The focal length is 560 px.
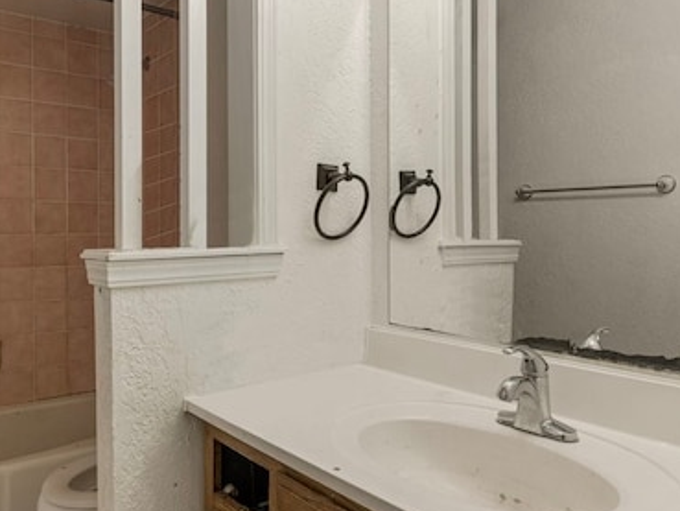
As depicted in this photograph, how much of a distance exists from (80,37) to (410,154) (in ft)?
6.31

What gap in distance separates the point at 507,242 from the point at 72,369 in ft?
6.91

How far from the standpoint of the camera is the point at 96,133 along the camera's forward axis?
257 cm

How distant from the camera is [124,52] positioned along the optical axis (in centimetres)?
111

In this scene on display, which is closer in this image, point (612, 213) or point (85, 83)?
point (612, 213)

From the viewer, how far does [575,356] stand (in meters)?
1.17

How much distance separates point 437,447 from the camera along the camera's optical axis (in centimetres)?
115

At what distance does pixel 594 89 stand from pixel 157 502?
3.93ft

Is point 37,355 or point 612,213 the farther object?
point 37,355

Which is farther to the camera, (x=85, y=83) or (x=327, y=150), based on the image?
(x=85, y=83)

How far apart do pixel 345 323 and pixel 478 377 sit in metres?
0.36

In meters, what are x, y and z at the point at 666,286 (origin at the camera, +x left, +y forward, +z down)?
(-0.57, 1.10, 0.05)

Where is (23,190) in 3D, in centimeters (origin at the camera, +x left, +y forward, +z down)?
(143, 236, -29)

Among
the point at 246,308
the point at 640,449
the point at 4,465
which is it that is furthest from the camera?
the point at 4,465

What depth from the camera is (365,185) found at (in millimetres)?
1475

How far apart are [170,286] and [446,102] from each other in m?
0.77

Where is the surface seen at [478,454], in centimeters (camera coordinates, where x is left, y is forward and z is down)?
(-25, 111, 37)

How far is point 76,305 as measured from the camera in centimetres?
254

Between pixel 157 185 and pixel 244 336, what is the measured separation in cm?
120

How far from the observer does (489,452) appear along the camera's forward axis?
109cm

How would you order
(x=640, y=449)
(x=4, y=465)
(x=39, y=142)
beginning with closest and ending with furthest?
(x=640, y=449) < (x=4, y=465) < (x=39, y=142)

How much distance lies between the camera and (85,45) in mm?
2513

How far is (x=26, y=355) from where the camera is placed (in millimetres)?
2395
